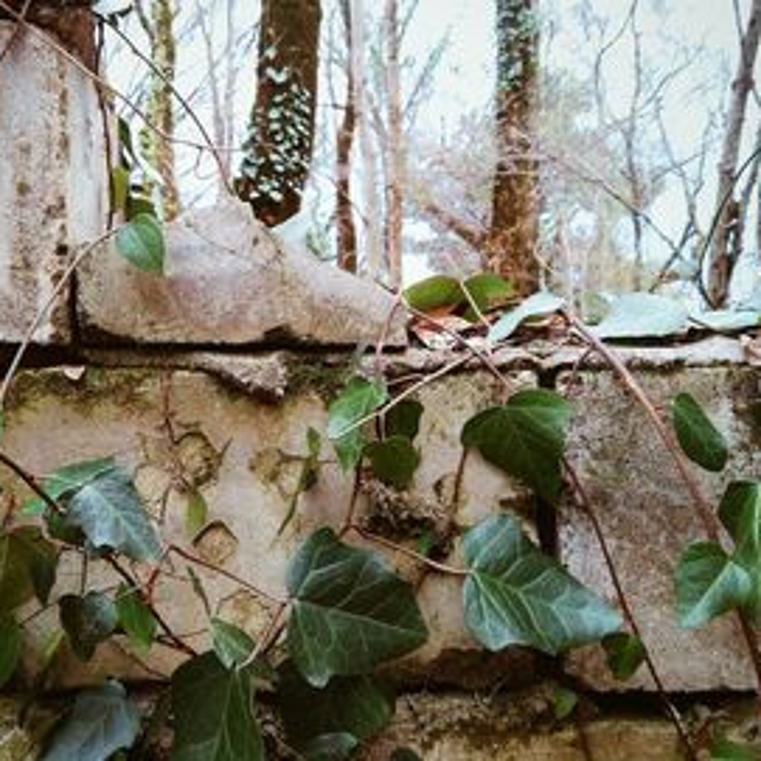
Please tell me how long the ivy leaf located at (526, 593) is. About 0.089 m.
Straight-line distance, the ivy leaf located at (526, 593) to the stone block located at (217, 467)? About 0.194 m apart.
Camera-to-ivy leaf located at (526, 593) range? 0.672 m, roughly.
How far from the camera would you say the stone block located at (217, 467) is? 0.723 m.
